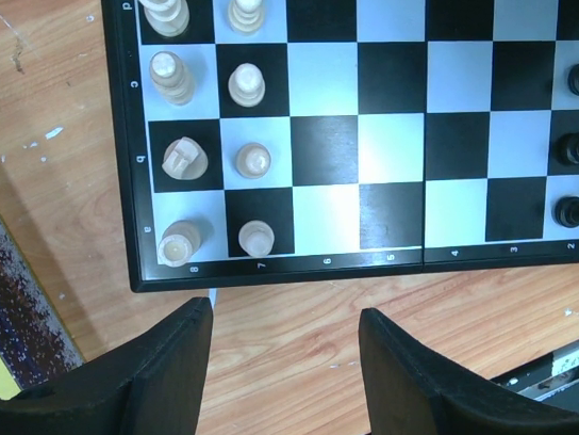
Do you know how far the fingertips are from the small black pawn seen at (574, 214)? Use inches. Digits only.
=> 6.5
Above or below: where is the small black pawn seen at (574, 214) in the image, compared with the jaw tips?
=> above
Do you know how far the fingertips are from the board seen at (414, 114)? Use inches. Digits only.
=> 4.8
